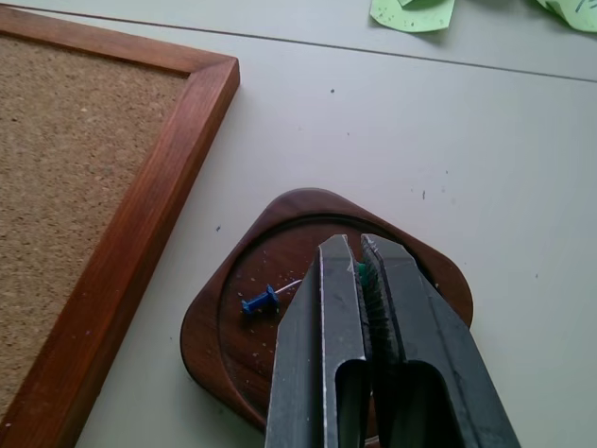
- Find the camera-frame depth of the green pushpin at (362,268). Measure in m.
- About 0.084 m.
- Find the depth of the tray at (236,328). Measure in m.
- About 0.129 m.
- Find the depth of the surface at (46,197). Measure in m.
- About 0.148 m.
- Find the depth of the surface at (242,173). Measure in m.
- About 0.165 m.
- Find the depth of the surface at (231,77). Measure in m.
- About 0.187 m.
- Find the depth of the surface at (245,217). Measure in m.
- About 0.159 m.
